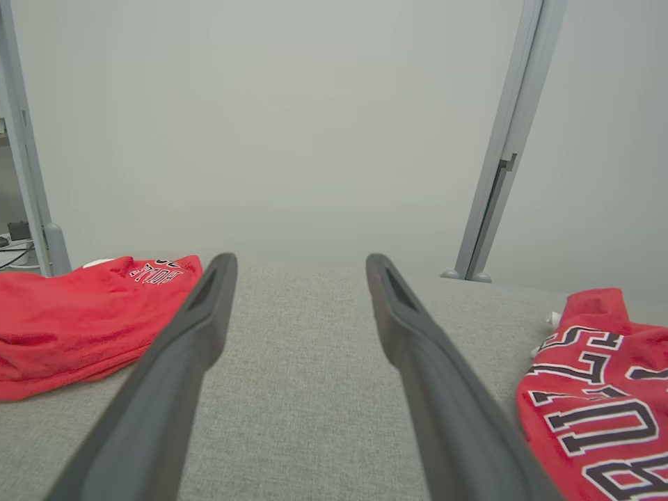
Input: Estimate the camera's range to the spot at pixel (30, 114). Give it in centimeters. Number only.
Output: 67.8
Input: Identify the one closer to the camera: the spot at pixel (608, 358) or the spot at pixel (662, 91).
Output: spot at pixel (608, 358)
Input: Along the viewing direction, how far away is the spot at pixel (307, 320)? Give it in centimeters. Number only.
Output: 34.2
Input: Is the spot at pixel (287, 356) farther from the camera than the spot at pixel (65, 449), or is it the other way around?
Output: spot at pixel (287, 356)
Input: What's the distance between the spot at pixel (305, 377) and the spot at pixel (287, 356)? Give it in centimeters. Number only.
Output: 2.9
